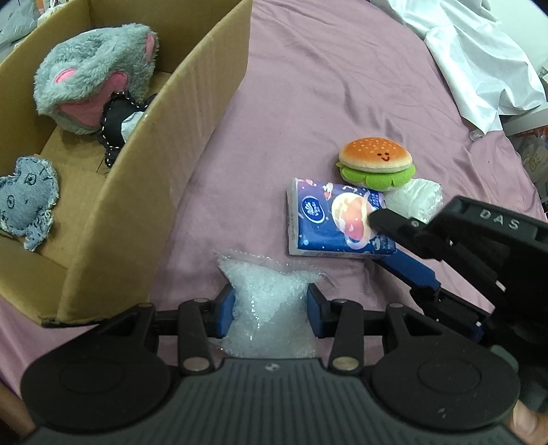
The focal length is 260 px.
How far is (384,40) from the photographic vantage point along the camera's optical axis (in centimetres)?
28.7

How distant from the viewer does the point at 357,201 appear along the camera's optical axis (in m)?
0.161

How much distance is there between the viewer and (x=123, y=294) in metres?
0.087

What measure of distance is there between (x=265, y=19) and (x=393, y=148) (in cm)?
22.5

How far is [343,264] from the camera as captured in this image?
0.166 m

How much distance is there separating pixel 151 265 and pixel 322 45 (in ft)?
0.944

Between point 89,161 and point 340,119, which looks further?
point 340,119

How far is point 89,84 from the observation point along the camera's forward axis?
102mm

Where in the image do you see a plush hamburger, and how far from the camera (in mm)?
[375,163], 161 mm

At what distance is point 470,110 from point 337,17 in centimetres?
24.5

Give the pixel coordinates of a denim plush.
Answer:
(26, 202)

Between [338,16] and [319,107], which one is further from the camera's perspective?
[338,16]

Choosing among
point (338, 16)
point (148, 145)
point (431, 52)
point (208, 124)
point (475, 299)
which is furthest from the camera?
point (431, 52)

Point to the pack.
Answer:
[329, 219]

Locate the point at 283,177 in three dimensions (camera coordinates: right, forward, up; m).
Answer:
(0.008, 0.176, 0.035)

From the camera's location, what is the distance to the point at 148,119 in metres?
0.072

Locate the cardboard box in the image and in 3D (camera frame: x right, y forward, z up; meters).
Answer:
[144,192], at (-0.048, 0.087, 0.014)

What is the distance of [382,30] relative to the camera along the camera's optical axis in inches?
11.77

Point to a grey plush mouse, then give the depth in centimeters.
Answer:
[92,75], 10.0 centimeters

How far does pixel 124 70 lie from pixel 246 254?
5.71 inches

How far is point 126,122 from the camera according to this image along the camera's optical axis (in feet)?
0.432

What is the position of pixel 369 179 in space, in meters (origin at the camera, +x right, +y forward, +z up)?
(0.068, 0.165, 0.034)

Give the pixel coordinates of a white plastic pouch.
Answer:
[416,200]
